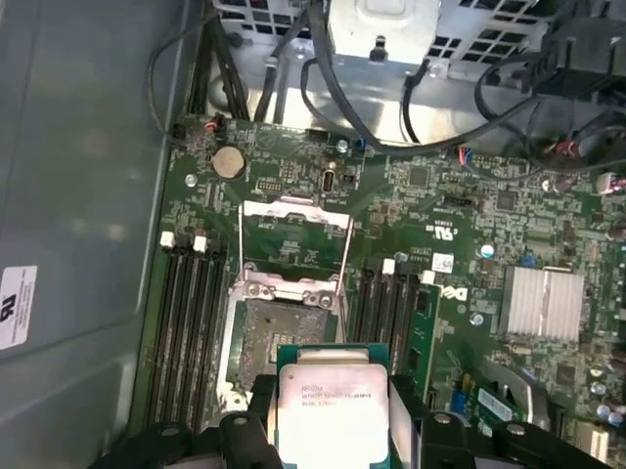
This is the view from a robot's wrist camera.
Q: Between the grey case wall near (x=88, y=147) and the white sticker near (x=18, y=305), which is further from where the shot was taken?
A: The grey case wall.
Q: I want to know how far pixel (x=75, y=60) is from the camera. Round it. Say it as you would aloud.
A: Fifteen centimetres.
Q: camera to the pale silvery square cpu near (x=333, y=405) distance pls
Round it. Say it as you would aloud.
A: Fifteen centimetres.
Q: Which has the lower depth value, pixel (x=602, y=249) or pixel (x=566, y=446)?
A: Pixel (x=566, y=446).
Q: Depth ordering question: pixel (x=519, y=452) in front of pixel (x=120, y=402) relative to the camera? Write 1 for yes and 0 for no.
A: 1
Q: How far does the camera sit from pixel (x=253, y=104)? Round it. Say it as you would aloud.
A: Twenty-seven centimetres.
